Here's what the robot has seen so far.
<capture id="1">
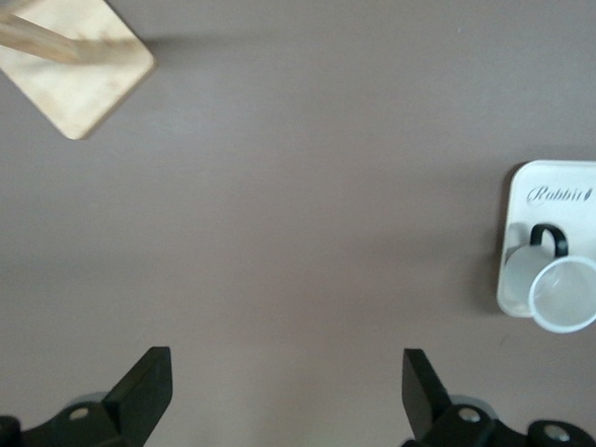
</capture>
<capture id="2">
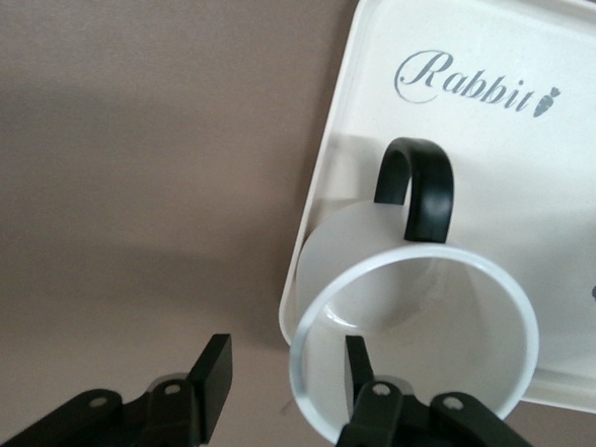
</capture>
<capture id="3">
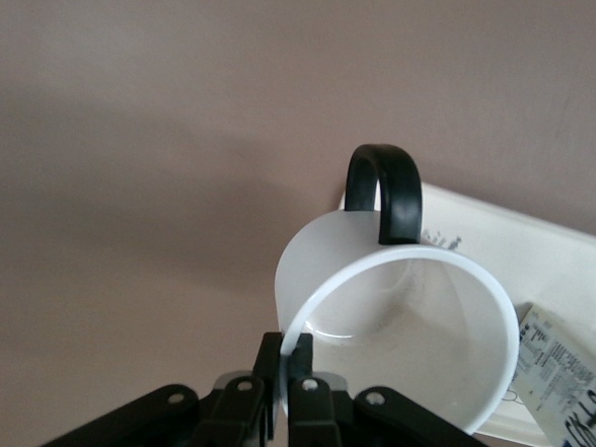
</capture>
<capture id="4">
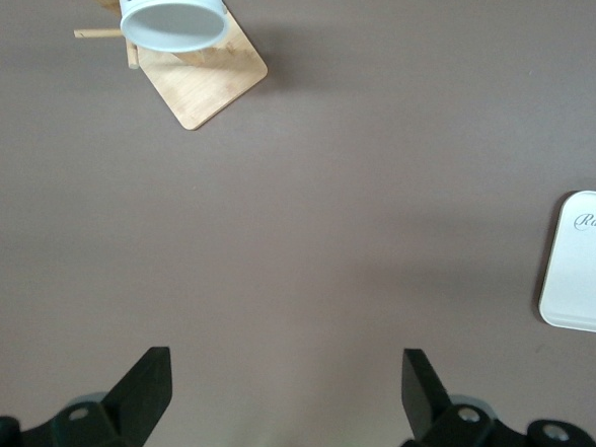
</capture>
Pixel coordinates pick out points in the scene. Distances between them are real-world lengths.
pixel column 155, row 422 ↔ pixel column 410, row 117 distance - 56 centimetres
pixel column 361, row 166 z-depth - 61 centimetres
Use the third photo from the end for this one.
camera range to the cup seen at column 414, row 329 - 23 centimetres
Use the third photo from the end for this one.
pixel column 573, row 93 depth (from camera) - 20 centimetres
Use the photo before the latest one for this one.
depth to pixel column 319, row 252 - 16 centimetres
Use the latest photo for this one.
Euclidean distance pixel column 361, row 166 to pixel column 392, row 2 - 25 centimetres
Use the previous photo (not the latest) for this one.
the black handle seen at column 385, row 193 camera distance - 14 centimetres
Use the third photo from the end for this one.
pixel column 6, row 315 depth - 24 centimetres
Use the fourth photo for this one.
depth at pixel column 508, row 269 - 62 centimetres
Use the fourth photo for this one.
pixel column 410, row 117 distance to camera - 59 centimetres
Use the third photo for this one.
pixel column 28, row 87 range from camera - 32 centimetres
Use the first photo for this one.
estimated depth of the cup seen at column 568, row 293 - 53 centimetres
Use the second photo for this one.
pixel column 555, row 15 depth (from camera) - 19 centimetres
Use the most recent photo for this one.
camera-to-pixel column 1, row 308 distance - 71 centimetres
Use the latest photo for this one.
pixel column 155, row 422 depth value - 14 centimetres
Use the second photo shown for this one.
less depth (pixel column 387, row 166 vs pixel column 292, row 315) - pixel column 387, row 166
